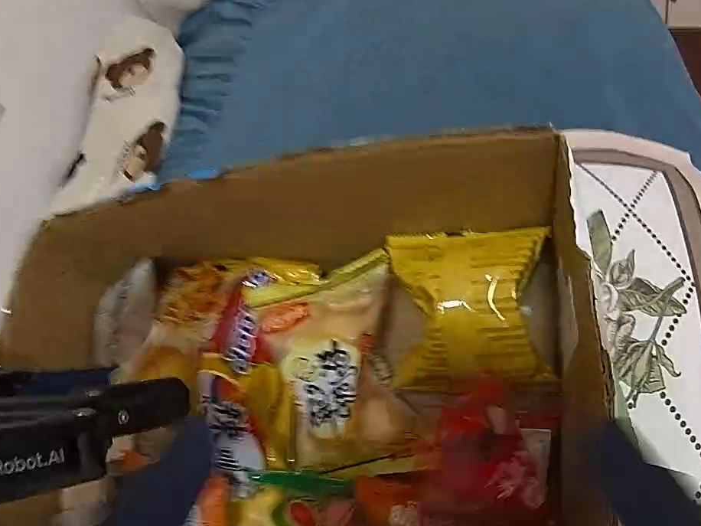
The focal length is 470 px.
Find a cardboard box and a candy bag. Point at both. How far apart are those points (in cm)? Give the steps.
Cardboard box: pixel (321, 207), depth ≈ 23.4 cm
Candy bag: pixel (317, 331), depth ≈ 23.3 cm
Gap across the image ≈ 6.3 cm
Depth gap = 23.4 − 23.3 = 0.1 cm
Total distance = √(gap across the image² + depth gap²) = √(6.3² + 0.1²) = 6.3 cm
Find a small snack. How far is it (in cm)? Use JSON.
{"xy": [291, 524], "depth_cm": 20.7}
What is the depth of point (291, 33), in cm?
109.9
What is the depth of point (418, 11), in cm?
98.0
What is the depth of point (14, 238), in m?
0.905
